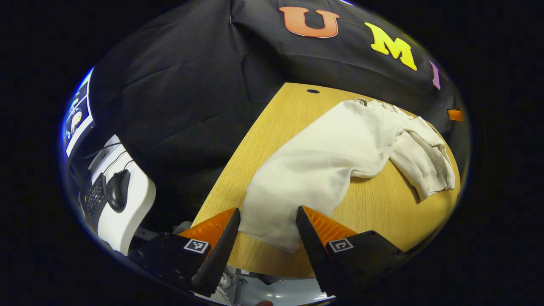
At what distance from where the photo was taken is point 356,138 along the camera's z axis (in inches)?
8.75

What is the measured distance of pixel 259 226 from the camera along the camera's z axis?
12.7 cm

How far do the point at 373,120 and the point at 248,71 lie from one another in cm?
63.7

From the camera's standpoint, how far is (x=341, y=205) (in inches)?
5.58

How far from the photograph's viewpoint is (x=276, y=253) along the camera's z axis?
0.104 meters

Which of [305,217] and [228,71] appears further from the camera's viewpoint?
[228,71]

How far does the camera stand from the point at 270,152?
0.716 ft

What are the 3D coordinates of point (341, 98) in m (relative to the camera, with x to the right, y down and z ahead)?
(0.279, -0.259, 0.443)

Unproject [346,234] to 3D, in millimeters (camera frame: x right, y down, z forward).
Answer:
(58, 69, 76)

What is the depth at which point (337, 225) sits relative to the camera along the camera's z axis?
0.092 m

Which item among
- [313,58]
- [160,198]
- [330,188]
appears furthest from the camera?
[160,198]

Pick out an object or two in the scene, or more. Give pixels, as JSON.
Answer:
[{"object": "black mouse", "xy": [117, 190]}, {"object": "black keyboard", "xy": [94, 199]}, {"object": "white side desk", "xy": [130, 205]}]

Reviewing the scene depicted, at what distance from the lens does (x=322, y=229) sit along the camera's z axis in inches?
3.55

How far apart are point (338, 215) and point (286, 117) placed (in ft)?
0.844

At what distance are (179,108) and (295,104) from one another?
1.605ft

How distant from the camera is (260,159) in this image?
0.207m

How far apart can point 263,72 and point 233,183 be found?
689 millimetres

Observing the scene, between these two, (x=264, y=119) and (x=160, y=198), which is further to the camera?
(x=160, y=198)
